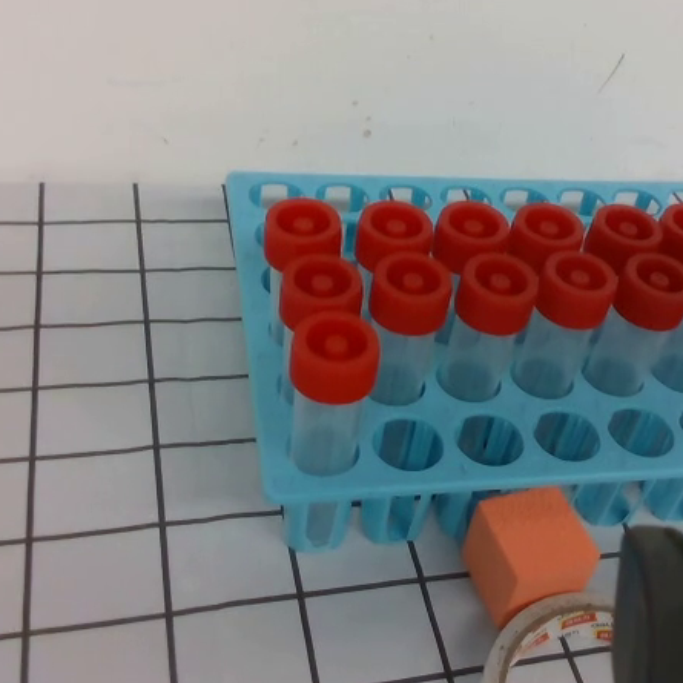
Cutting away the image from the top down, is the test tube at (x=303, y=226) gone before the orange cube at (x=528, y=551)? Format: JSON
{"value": "yes"}

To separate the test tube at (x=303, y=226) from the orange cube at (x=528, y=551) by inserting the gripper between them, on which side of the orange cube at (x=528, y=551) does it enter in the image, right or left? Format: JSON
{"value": "left"}

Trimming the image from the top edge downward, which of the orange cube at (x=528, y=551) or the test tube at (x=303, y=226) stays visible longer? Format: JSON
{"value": "the orange cube"}

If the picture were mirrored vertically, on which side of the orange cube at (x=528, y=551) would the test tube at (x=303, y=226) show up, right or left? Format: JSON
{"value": "left"}

